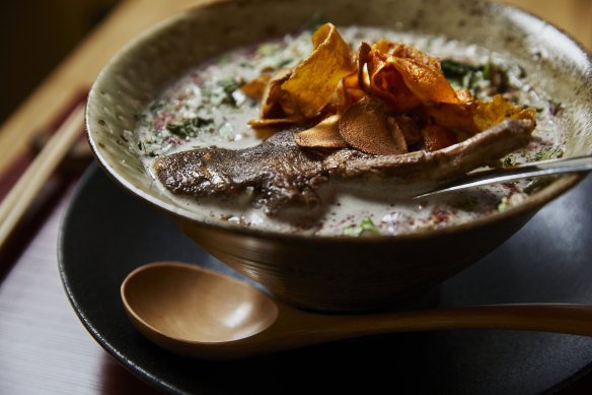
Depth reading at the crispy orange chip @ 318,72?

36.5 cm

